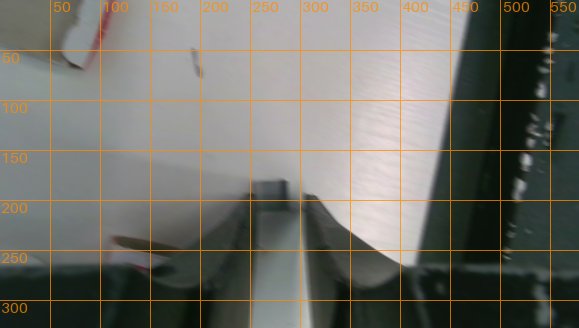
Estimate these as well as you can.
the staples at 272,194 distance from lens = 0.155 metres.
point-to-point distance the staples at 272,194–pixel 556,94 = 0.141 metres.
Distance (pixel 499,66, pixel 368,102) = 0.071 metres.
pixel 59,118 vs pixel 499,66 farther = Pixel 499,66.
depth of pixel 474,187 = 0.168 metres.
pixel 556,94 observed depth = 0.168 metres.
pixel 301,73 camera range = 0.156 metres.
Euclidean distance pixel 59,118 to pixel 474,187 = 0.184 metres.
